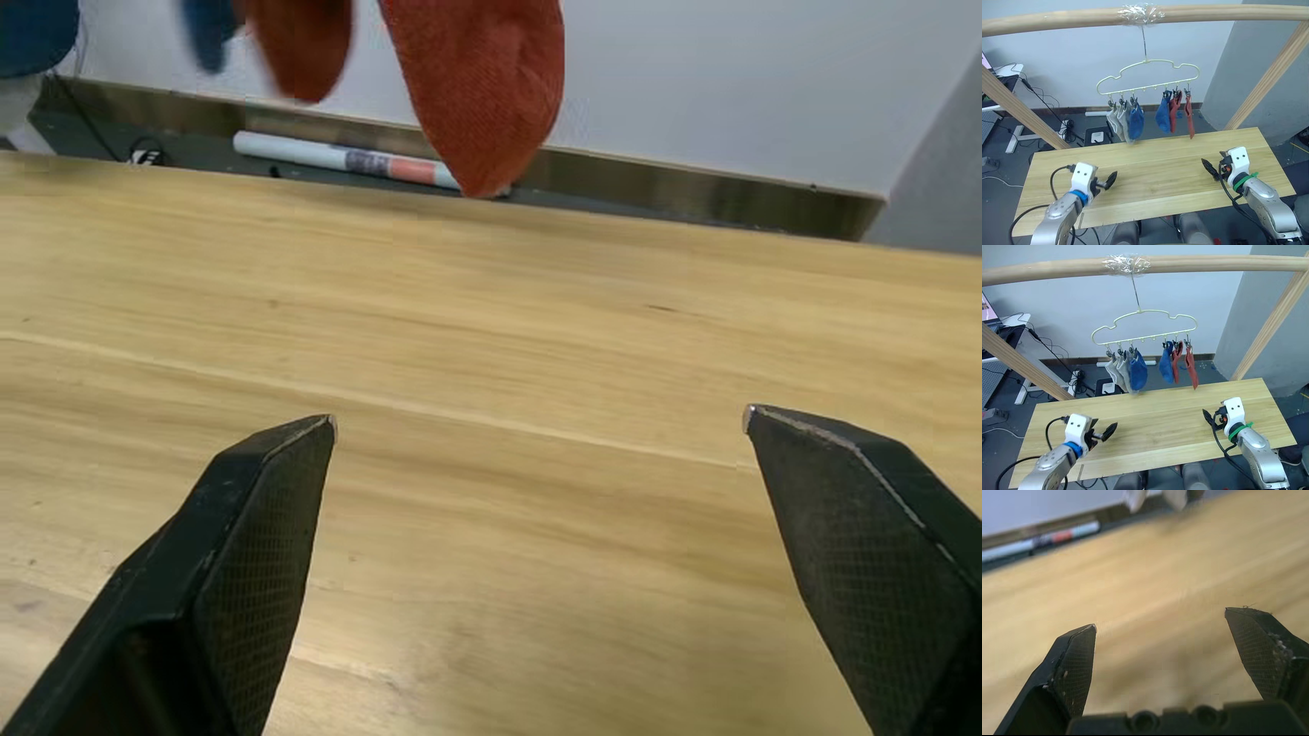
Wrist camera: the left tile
Note to self: check how much farther the point at (441, 368) is from the camera than the point at (485, 518). 2.0 inches
Please give distance of the point at (485, 518) from the point at (231, 663). 5.2 inches
Please tell me the depth of the point at (467, 661) as seen from the camera. 6.3 inches
How far apart, point to point, are the point at (467, 661) and the point at (441, 368)? 4.5 inches
So how far is the point at (409, 169) from the point at (892, 549)? 39.9 inches
Depth estimate for the point at (820, 595), please. 3.2 inches
Tell me the distance from the viewpoint to the point at (409, 169). 39.5 inches
Determine whether the point at (892, 549) is positioned at a distance of less than 1.8 inches from the camera. Return a boolean. False
